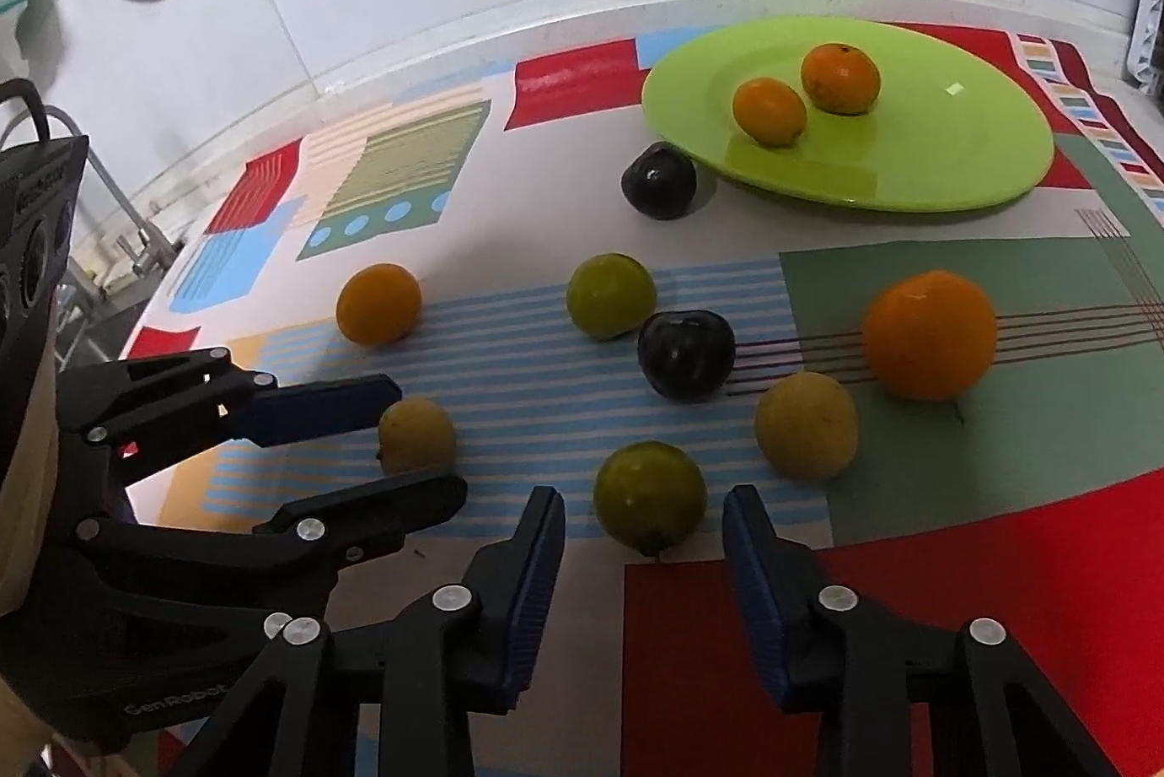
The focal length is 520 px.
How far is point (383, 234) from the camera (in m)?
0.24
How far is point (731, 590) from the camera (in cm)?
12.0
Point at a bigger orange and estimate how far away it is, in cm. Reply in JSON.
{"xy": [928, 333], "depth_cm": 11.8}
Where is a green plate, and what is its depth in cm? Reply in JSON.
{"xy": [952, 136], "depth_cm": 20.6}
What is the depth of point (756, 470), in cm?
13.9
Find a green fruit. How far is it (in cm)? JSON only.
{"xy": [646, 489], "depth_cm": 11.7}
